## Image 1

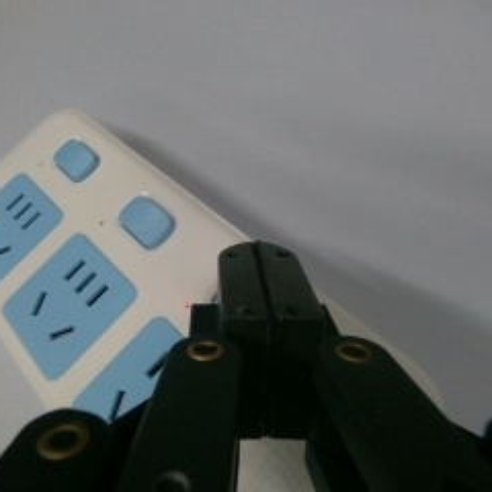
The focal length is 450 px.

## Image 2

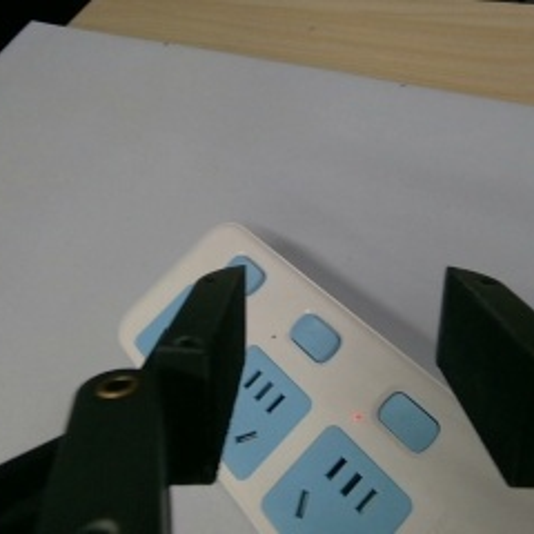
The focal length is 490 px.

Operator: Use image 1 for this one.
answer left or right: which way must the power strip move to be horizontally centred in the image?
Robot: right
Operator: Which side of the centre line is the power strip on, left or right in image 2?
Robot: right
